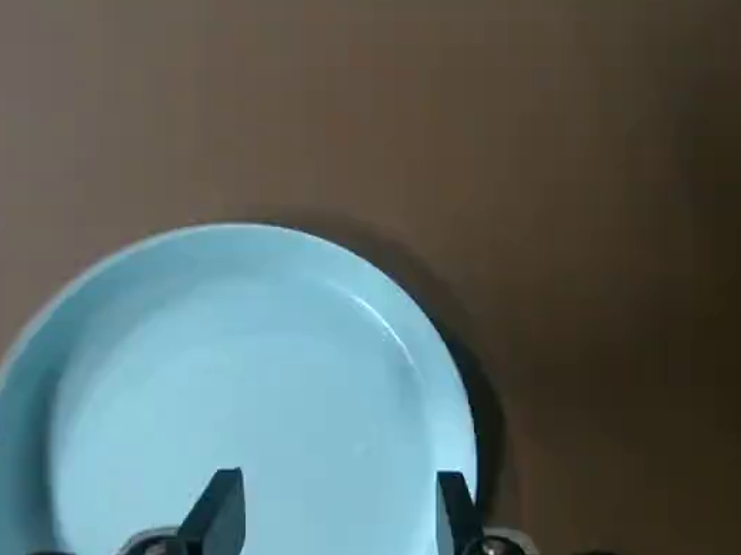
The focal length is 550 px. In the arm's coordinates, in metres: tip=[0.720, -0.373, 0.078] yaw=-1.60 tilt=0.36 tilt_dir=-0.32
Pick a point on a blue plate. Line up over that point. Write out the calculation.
Blue plate: pixel (223, 410)
Where the gripper would land: (335, 472)
Offset right in the picture: about -0.044 m
Offset up in the picture: about 0.024 m
Picture right, in the arm's axes = (cos(yaw), sin(yaw)) = (cos(-1.60), sin(-1.60)) = (-0.029, -1.000)
Picture up, in the arm's axes = (-sin(yaw), cos(yaw)) = (1.000, -0.029)
Move = offset right * picture right + offset up * picture up = -0.044 * (-0.029, -1.000) + 0.024 * (1.000, -0.029) = (0.025, 0.043) m
Target = tip + move = (0.720, -0.373) + (0.025, 0.043) = (0.745, -0.330) m
Length of the move = sqrt(0.025^2 + 0.043^2) = 0.050 m
Lined up already (within 0.02 m)? 0.050 >= 0.02, so no
